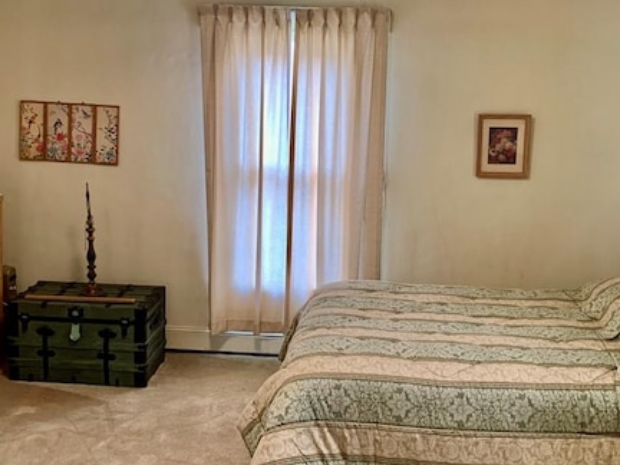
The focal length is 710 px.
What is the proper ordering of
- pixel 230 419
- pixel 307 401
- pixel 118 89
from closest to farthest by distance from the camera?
pixel 307 401
pixel 230 419
pixel 118 89

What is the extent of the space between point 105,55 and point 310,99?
1.32 m

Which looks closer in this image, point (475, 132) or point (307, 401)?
point (307, 401)

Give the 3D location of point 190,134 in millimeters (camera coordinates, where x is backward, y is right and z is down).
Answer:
(-4462, -752, -619)

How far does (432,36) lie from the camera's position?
168 inches

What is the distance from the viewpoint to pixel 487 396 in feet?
8.73

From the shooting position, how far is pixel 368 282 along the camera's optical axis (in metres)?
4.02

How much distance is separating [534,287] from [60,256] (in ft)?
9.96

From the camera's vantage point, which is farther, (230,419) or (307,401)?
(230,419)

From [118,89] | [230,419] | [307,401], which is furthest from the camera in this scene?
[118,89]

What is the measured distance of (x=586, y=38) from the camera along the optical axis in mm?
4183

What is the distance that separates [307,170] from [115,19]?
152 centimetres

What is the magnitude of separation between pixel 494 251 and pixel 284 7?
6.51ft

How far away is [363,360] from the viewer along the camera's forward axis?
281 cm

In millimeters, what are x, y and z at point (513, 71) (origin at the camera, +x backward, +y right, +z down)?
(-4249, 1239, -984)

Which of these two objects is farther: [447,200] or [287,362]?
[447,200]

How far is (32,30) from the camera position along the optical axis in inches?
174

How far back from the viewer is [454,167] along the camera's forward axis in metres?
4.38

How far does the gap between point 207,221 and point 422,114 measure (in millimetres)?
1510

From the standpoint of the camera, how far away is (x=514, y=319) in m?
3.40

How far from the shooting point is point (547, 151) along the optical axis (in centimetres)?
431

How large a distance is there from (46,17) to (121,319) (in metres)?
1.94

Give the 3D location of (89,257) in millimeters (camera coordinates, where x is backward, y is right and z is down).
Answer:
(-4340, -1326, 149)
